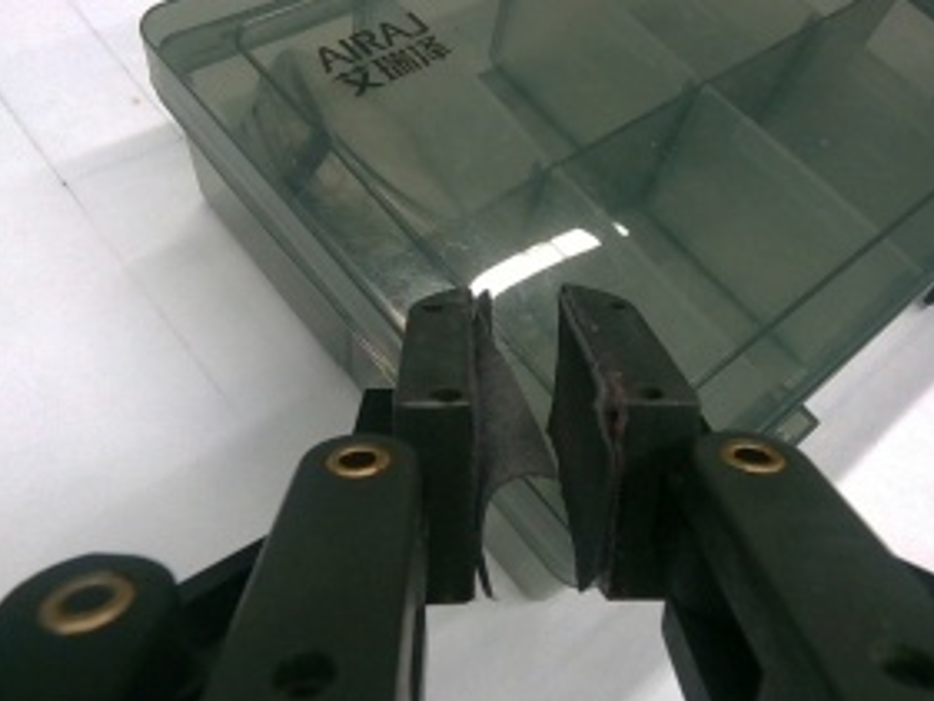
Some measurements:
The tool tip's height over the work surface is 5.3 centimeters.
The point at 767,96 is 4.1 centimeters above the work surface.
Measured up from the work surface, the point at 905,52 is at 4.0 centimeters.
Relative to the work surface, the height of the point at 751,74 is 4.1 centimeters.
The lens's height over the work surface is 14.5 centimeters.
